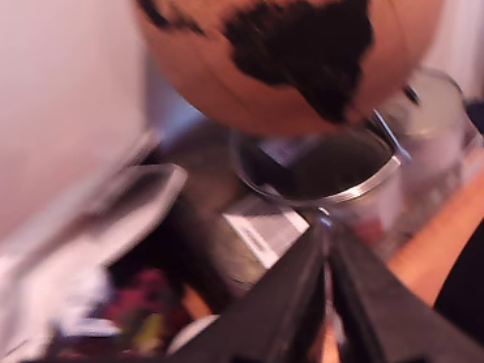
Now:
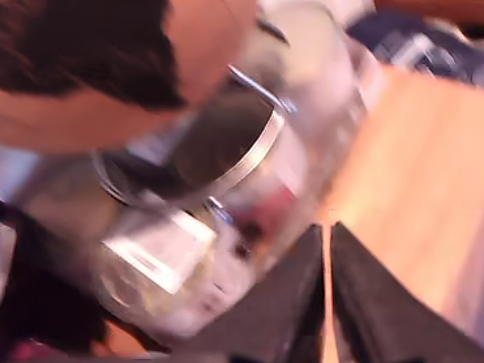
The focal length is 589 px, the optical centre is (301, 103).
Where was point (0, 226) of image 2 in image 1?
[175, 169]
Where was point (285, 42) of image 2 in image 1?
[416, 104]
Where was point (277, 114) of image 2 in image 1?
[396, 158]
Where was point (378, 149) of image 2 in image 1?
[463, 220]
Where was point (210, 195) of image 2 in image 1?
[321, 204]
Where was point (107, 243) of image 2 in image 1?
[226, 216]
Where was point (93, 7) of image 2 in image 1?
[324, 29]
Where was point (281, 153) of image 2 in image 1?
[386, 191]
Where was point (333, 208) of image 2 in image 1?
[407, 255]
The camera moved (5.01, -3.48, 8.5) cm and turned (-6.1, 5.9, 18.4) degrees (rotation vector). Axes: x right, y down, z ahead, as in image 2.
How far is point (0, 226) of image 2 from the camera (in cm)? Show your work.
Match in image 1: (175, 169)
Lens distortion: small
With the camera's turn undone = (175, 169) rotated by (6.1, -5.9, -18.4) degrees = (131, 155)
Disparity in x = 131 − 0 = 131 px
Pixels from centre = 131 − 301 = -170 px
Depth = (focal length × move right − pixels from centre × move ahead) ÷ disparity = (589 × 5.01 − (-170) × 8.5) ÷ 131 = (2950.89 − (-1445)) ÷ 131 = 4395.89 ÷ 131 = 33.6 cm
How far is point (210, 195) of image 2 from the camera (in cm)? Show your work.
Match in image 1: (321, 204)
Lens distortion: small
With the camera's turn undone = (321, 204) rotated by (6.1, -5.9, -18.4) degrees = (282, 140)
Disparity in x = 282 − 210 = 72 px
Pixels from centre = 282 − 301 = -19 px
Depth = (focal length × move right − pixels from centre × move ahead) ÷ disparity = (589 × 5.01 − (-19) × 8.5) ÷ 72 = (2950.89 − (-161.5)) ÷ 72 = 3112.39 ÷ 72 = 43.2 cm
